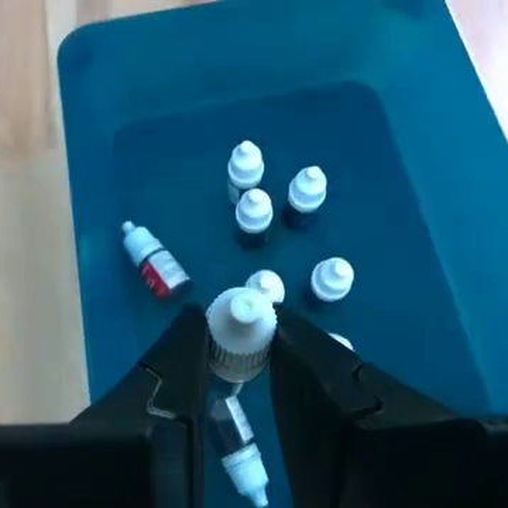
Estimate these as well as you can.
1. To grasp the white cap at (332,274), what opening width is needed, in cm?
1.8 cm
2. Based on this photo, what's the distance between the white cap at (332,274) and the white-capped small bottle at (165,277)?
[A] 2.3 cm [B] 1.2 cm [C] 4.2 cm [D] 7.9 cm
D
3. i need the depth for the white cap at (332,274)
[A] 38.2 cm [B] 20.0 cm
B
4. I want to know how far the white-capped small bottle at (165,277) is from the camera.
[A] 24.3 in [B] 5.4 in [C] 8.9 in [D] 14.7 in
C
